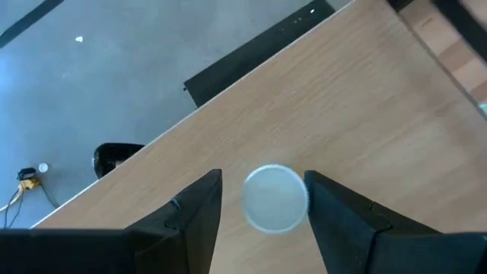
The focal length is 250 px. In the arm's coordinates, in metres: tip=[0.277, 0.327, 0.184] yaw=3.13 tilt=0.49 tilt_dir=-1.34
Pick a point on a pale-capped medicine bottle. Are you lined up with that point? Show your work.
Pale-capped medicine bottle: at (275, 197)
Spot straight below the gripper: (267, 182)
Offset right in the image: about 0.004 m
Offset up in the image: about -0.005 m
Image right, in the arm's axes = (cos(yaw), sin(yaw)) = (cos(3.13), sin(3.13)) = (-1.000, 0.012)
Image up, in the arm's axes = (-sin(yaw), cos(yaw)) = (-0.012, -1.000)
Move = offset right * image right + offset up * image up = 0.004 * (-1.000, 0.012) + (-0.005) * (-0.012, -1.000) = (-0.004, 0.005) m
Goal = tip + move = (0.277, 0.327) + (-0.004, 0.005) = (0.273, 0.332) m
Distance to move = sqrt((-0.004)^2 + 0.005^2) = 0.006 m
Lined up (within 0.02 m)? 0.006 < 0.02, so yes
